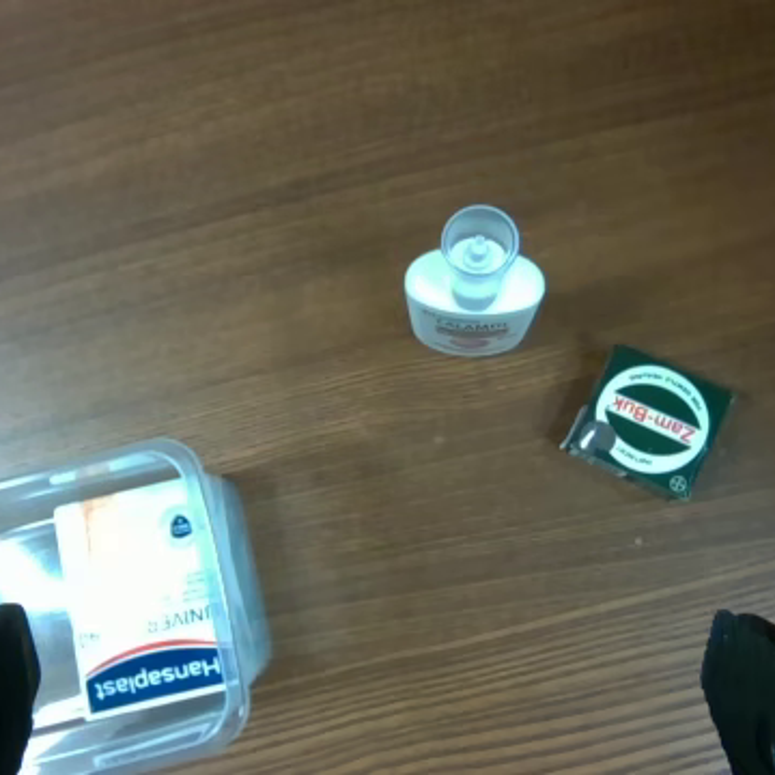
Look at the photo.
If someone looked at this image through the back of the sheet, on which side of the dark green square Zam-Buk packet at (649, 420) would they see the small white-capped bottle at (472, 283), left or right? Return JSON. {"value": "right"}
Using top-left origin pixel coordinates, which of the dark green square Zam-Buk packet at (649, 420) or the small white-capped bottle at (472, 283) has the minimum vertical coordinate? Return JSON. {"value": "the small white-capped bottle"}
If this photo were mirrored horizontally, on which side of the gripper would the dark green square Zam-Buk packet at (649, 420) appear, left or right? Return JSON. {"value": "left"}
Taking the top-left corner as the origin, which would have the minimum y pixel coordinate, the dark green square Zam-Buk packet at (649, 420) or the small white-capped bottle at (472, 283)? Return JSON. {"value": "the small white-capped bottle"}
